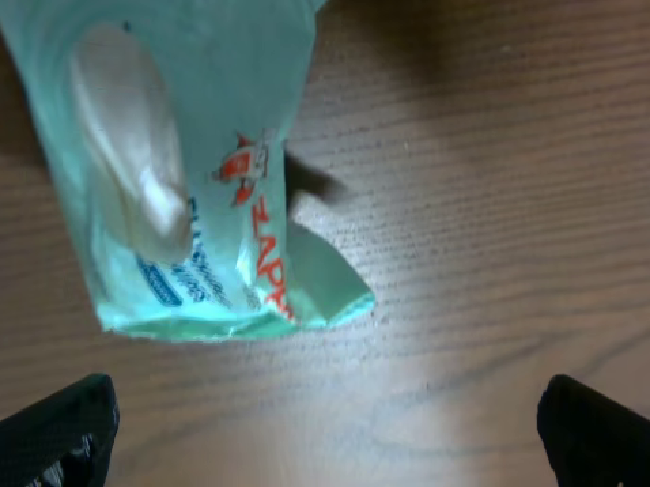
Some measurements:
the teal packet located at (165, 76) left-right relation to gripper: Left.
